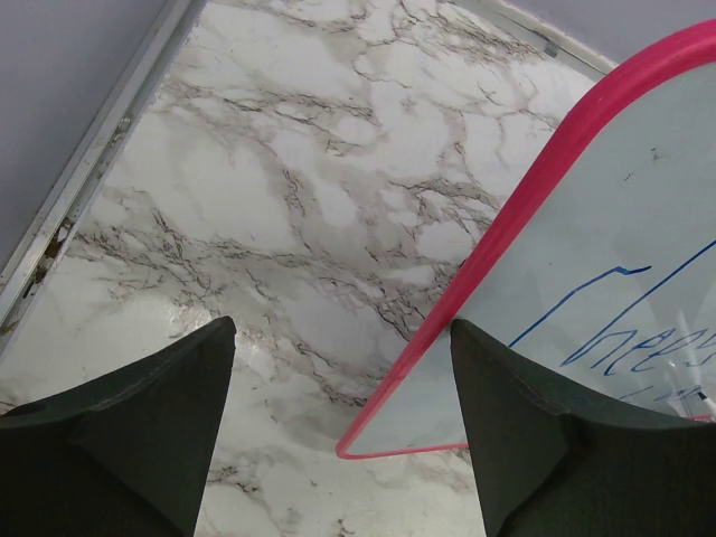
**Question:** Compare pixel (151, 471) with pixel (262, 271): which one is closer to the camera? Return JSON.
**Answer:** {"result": "pixel (151, 471)"}

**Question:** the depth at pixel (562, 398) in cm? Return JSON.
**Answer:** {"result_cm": 8.0}

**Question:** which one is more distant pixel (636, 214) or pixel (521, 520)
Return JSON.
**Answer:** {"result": "pixel (636, 214)"}

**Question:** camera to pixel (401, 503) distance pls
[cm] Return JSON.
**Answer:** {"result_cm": 32.6}

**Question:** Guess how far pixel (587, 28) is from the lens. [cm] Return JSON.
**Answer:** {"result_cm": 47.2}

